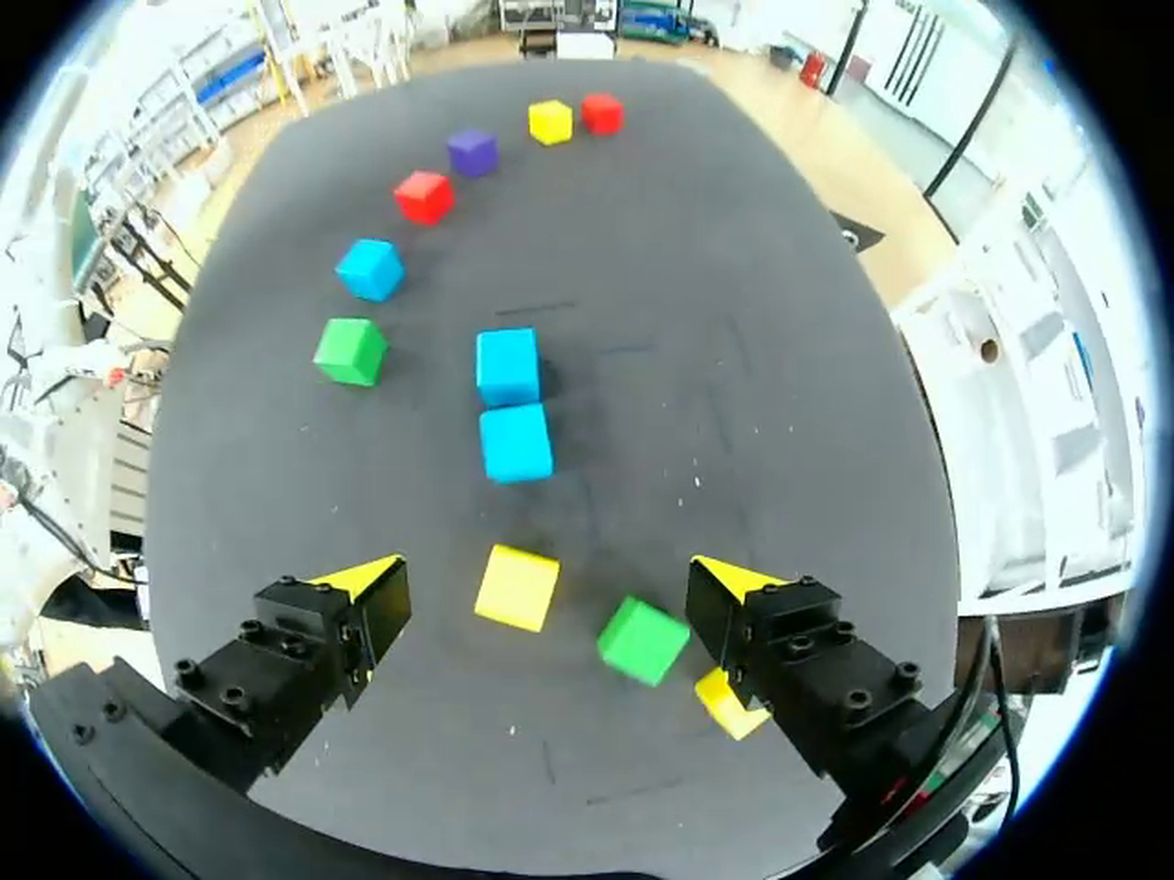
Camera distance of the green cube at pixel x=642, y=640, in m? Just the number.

0.148

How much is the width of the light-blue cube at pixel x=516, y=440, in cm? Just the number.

3.0

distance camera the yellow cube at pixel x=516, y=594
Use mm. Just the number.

154

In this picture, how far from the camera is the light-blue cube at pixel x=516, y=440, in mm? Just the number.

176

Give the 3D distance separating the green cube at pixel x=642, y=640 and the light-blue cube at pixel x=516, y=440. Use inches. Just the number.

4.2

